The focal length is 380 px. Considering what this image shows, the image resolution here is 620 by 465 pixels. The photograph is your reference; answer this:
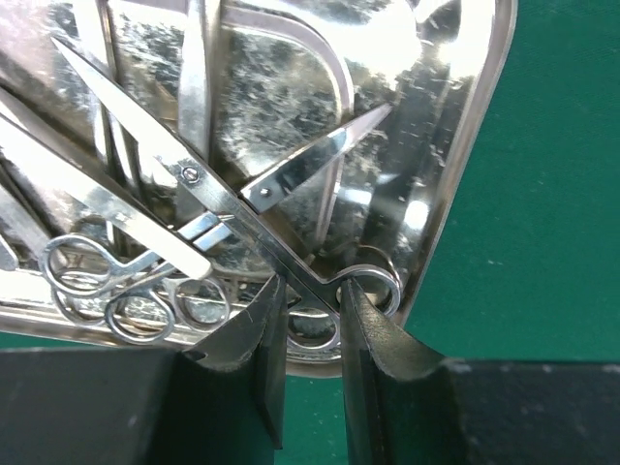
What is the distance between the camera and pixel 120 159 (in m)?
0.13

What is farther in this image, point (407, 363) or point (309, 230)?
point (309, 230)

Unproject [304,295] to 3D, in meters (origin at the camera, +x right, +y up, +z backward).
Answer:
(-0.005, -0.022, -0.146)

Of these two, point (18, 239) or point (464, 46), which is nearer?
point (464, 46)

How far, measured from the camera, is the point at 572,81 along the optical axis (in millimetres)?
117

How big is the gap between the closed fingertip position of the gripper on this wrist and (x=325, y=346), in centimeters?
3.1

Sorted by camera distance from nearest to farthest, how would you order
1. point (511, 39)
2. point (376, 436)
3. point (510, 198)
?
point (376, 436), point (511, 39), point (510, 198)

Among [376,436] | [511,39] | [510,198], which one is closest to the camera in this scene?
[376,436]

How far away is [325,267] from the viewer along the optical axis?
0.478 feet

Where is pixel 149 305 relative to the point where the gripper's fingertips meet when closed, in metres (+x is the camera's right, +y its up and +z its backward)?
(-0.068, -0.010, -0.007)

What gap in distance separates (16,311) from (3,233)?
37 mm

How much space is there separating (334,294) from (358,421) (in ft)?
0.20

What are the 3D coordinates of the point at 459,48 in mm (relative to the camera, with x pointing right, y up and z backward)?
(42, 57, -113)

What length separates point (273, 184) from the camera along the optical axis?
5.05 inches

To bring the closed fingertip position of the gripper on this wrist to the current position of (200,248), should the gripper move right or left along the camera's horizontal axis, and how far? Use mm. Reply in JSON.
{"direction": "left", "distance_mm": 42}

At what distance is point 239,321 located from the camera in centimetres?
9.7

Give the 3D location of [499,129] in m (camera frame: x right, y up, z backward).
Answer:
(0.060, 0.036, -0.125)

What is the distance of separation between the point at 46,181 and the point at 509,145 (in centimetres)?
16.1

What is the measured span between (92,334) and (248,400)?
13.0 centimetres

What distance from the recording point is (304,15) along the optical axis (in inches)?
4.33

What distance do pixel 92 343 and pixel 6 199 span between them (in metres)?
0.07

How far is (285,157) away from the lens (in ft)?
0.42

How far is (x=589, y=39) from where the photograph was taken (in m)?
0.11

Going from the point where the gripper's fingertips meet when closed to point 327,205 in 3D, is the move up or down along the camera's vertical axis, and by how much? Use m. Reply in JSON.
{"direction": "up", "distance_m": 0.030}

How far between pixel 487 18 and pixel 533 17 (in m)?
0.01

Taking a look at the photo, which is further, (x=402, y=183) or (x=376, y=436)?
(x=402, y=183)

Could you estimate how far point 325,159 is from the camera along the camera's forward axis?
12.5 centimetres
